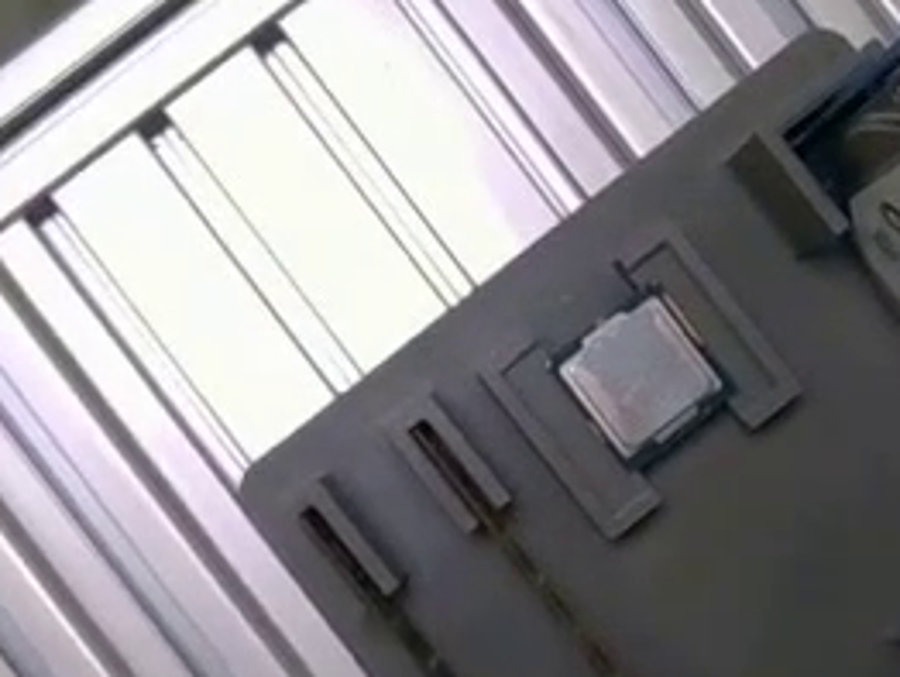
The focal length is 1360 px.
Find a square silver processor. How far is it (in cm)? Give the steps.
Position in the image: (644, 379)
Opposite edges: (601, 323), (681, 430)
Apparent size = √((681 − 601)² + (430 − 323)²) = 134 px
True size ≈ 3.5 cm
Depth = focal length × true size ÷ apparent size = 1360 × 3.5 ÷ 134 = 35.5 cm
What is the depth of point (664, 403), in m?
0.355
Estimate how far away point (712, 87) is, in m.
0.371
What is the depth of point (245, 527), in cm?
37.4
